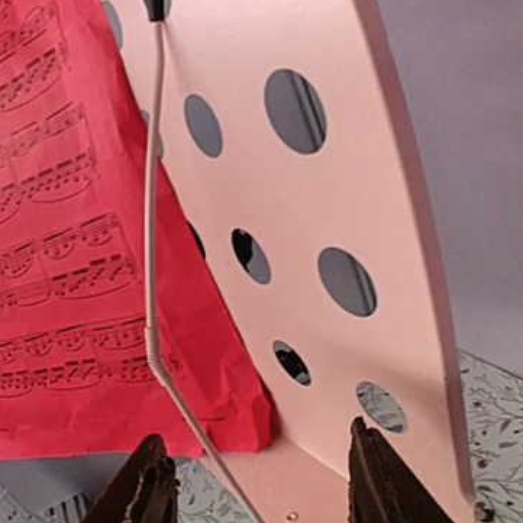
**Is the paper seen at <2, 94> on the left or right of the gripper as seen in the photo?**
Left.

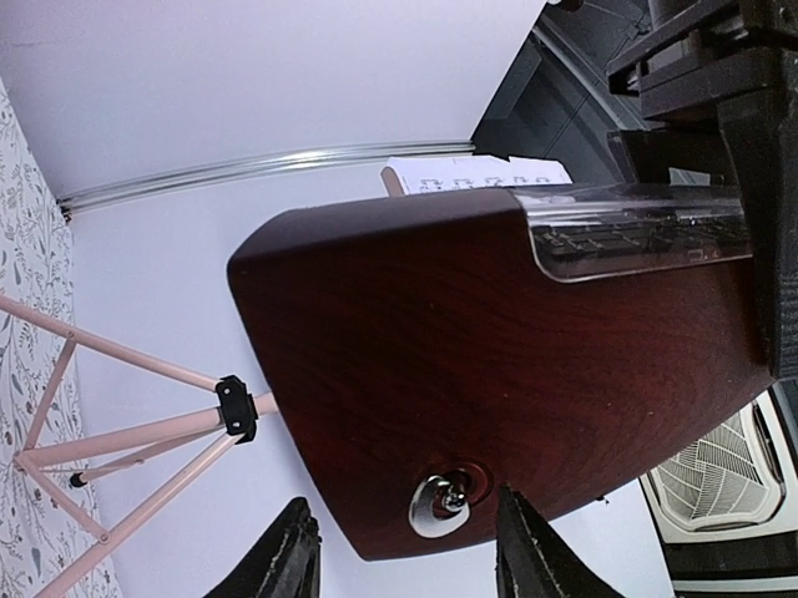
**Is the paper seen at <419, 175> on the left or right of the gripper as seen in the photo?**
Right.

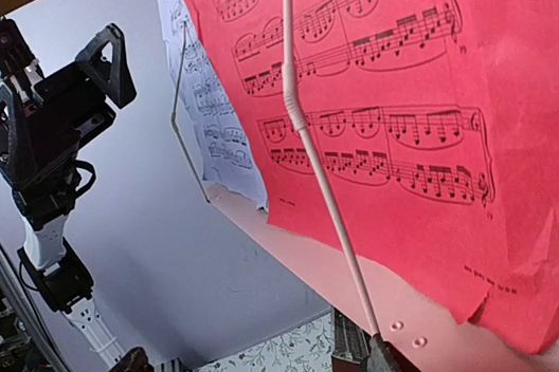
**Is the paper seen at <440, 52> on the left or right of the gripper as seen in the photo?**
Right.

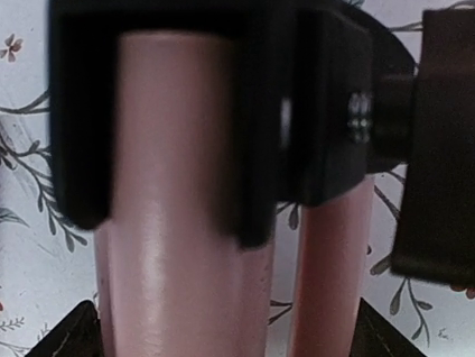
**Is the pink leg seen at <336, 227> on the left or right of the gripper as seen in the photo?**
Right.

